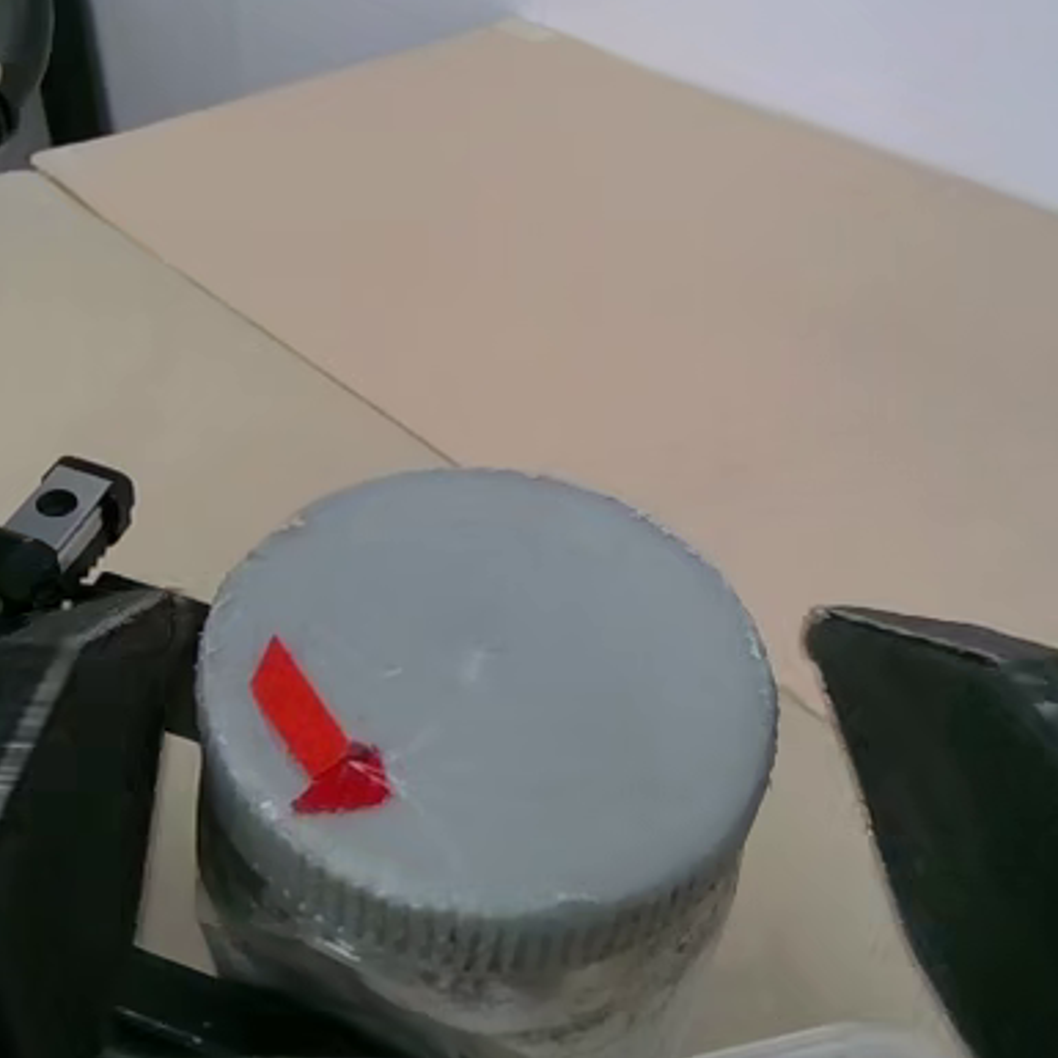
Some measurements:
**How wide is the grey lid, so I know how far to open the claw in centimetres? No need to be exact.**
around 5 cm

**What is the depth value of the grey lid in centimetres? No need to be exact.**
around 8 cm

